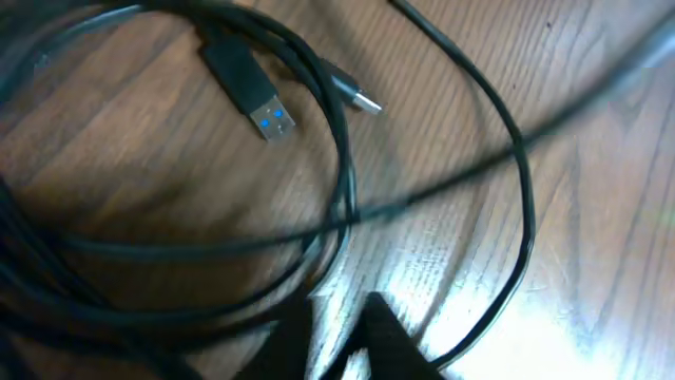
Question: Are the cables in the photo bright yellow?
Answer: No, the cables are black or very dark.

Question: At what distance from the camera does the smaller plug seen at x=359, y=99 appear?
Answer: Somewhere near 5.8 in.

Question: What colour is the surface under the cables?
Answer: The surface is brown.

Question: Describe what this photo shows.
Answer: Dark cables lie looped and crossing over a wood-grain surface, with two metal-tipped plugs near the top. Light reflects brightly off the surface at the lower right, and a dark, blurry shape pokes in at the bottom edge.

